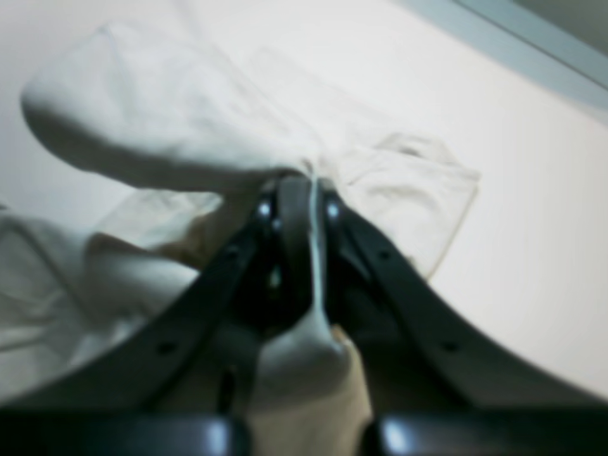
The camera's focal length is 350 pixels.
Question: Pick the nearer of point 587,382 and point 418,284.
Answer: Point 418,284

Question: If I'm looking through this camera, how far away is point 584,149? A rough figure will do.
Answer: 36 cm

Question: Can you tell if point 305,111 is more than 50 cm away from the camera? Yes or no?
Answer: No

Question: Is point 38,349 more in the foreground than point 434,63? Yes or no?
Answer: Yes

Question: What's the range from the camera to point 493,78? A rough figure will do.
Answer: 37 cm

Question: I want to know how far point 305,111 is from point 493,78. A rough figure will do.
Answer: 22 cm

